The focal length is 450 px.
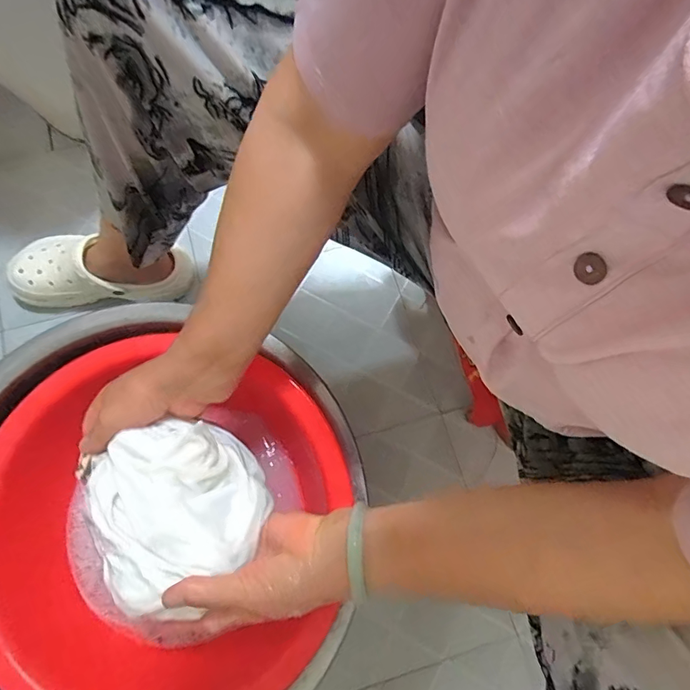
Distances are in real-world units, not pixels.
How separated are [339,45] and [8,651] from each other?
0.546 metres

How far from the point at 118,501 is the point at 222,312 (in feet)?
0.576

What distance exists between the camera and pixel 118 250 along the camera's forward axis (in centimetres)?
57.9

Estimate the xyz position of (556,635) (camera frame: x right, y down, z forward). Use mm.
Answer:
(150, 206, 319)

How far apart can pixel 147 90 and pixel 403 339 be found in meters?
0.484

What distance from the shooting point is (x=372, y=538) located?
31.1 centimetres

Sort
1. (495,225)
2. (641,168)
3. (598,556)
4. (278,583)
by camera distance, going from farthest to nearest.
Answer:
(278,583), (598,556), (495,225), (641,168)

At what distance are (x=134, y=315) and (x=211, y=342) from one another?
0.266 m

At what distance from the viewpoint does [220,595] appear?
0.319 metres

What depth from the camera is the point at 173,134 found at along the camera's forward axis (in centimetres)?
37.7

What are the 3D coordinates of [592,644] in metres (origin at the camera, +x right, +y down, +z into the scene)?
(0.160, 0.194, 0.291)

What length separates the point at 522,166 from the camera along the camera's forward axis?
0.173 m

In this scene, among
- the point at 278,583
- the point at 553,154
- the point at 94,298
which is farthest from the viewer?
the point at 94,298

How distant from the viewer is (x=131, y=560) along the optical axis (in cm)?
34.5

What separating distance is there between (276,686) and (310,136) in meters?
0.453

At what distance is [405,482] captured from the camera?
63.5 centimetres

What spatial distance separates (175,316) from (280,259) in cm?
30.2

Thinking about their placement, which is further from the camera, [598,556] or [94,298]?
[94,298]

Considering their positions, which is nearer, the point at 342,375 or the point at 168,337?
the point at 168,337

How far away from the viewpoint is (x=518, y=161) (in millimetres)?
173

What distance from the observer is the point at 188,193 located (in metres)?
0.477

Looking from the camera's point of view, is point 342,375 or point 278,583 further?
point 342,375

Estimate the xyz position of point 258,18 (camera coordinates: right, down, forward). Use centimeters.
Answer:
(-5.8, -21.9, 30.2)
